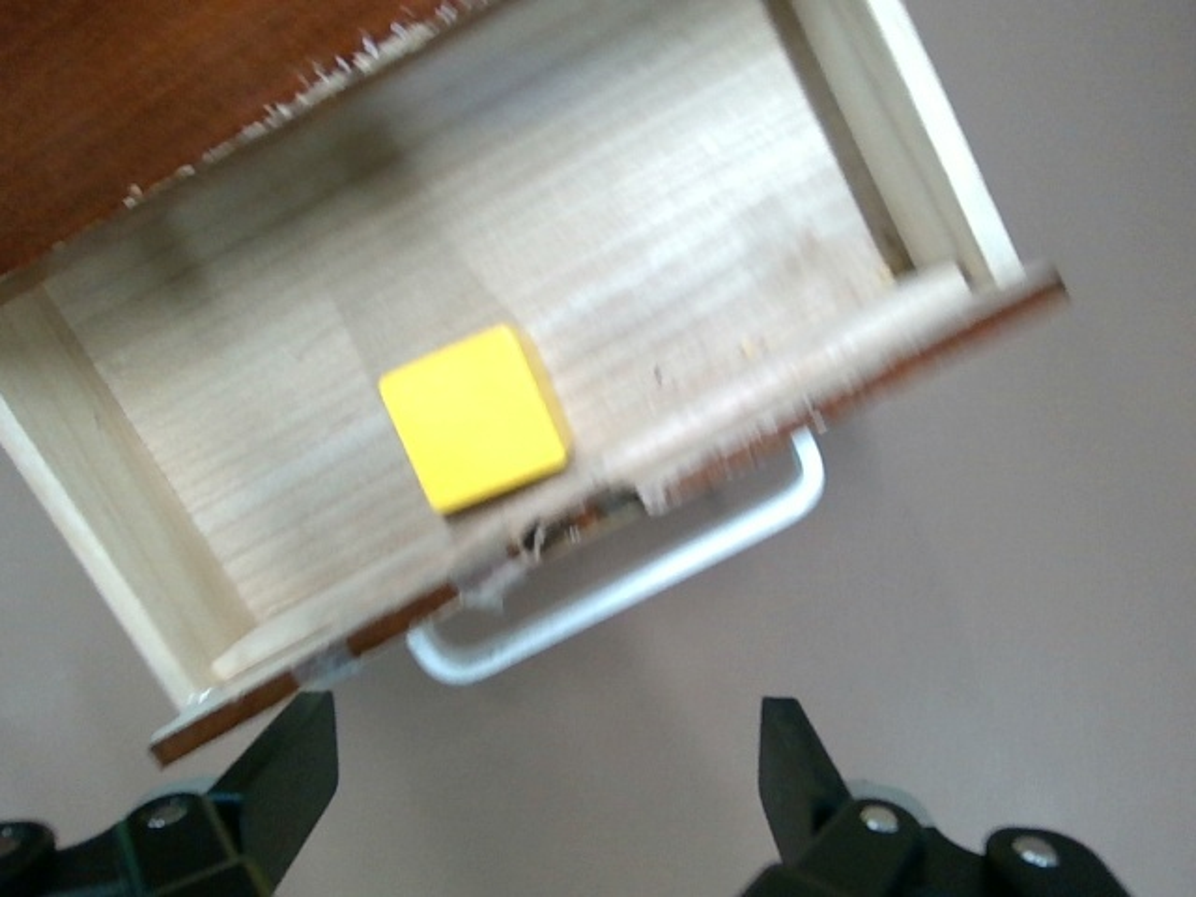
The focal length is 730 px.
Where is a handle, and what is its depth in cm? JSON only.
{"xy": [641, 580], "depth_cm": 26.4}
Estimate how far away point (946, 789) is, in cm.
42.0
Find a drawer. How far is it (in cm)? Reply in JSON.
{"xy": [654, 225], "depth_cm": 27.7}
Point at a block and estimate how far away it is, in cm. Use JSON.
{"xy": [471, 415], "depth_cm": 23.8}
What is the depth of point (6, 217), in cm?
19.6
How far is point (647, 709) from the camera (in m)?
0.421
